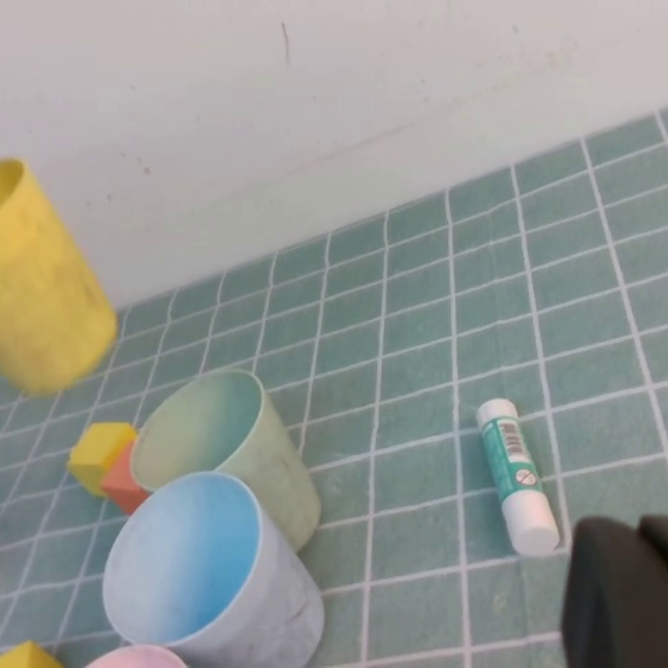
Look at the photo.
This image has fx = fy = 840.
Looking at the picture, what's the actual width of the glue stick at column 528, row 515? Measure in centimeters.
around 1.9 centimeters
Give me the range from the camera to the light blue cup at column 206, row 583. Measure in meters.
around 0.399 meters
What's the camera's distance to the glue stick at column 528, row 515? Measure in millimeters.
around 369 millimeters
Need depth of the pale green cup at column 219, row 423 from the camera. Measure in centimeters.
around 45.9 centimeters
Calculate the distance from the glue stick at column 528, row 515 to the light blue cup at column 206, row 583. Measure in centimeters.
around 15.2 centimeters
